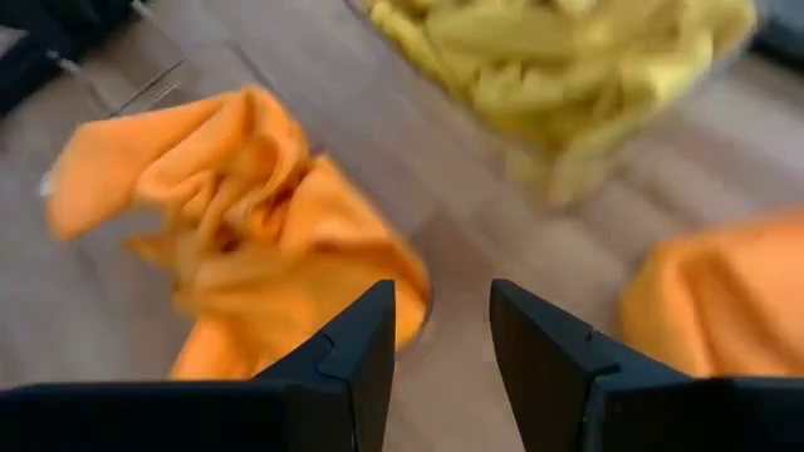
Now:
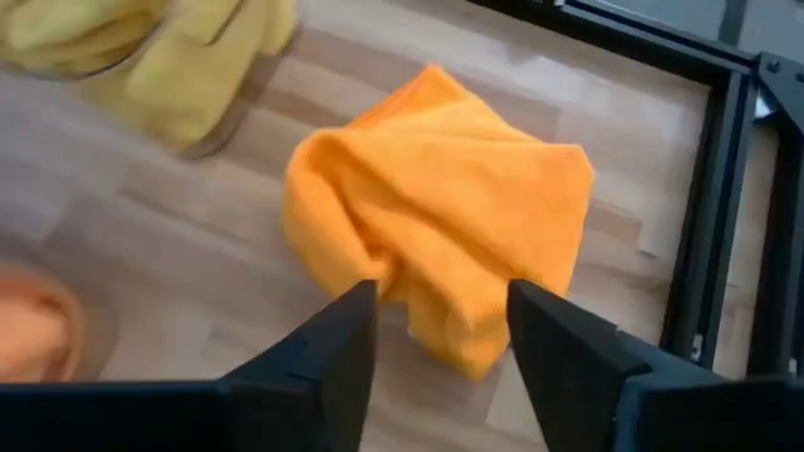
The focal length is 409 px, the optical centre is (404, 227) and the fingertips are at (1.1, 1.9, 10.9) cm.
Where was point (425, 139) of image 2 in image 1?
out of view
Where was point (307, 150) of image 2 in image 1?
[687, 259]
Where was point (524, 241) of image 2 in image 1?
out of view
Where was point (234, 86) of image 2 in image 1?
[611, 164]
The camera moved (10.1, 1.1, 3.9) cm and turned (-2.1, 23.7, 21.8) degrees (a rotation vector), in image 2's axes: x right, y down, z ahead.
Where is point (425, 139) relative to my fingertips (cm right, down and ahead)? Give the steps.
In image 1: out of view, so can't triangulate
Estimated depth ≈ 23.3 cm
Right of the camera = (x - centre x) · depth / focal length = (425 - 404) · 23.3 / 409 = 1.2 cm
Down from the camera = (y - centre y) · depth / focal length = (139 - 227) · 23.3 / 409 = -5.0 cm
Offset = (right, down, depth) - fingertips = (1.2, -5.0, 23.3) - (1.1, 1.9, 10.9) = (0.1, -6.9, 12.4) cm
Is that point where the fingertips would close? no
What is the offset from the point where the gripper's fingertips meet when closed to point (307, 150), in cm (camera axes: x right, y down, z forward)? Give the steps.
In image 1: (687, 259)
Lens distortion: small
Corrected for the turn = (687, 259) rotated by (2.1, -23.7, -21.8) degrees = (478, 179)
Shift in x = 478 - 307 = 171 px
Pixels from centre = 478 - 404 = 74 px
Depth = (focal length · move right - pixels from centre · move ahead) / shift = (409 · 10.1 - 74 · 3.9) / 171 = (4130.9 - 288.6) / 171 = 3842.3 / 171 = 22.5 cm
Right of the camera = (x - centre x) · depth / focal length = (307 - 404) · 22.5 / 409 = -5.3 cm
Down from the camera = (y - centre y) · depth / focal length = (150 - 227) · 22.5 / 409 = -4.2 cm
Offset = (right, down, depth) - fingertips = (-5.3, -4.2, 22.5) - (1.1, 1.9, 10.9) = (-6.4, -6.1, 11.6) cm
Is that point where the fingertips would close? no
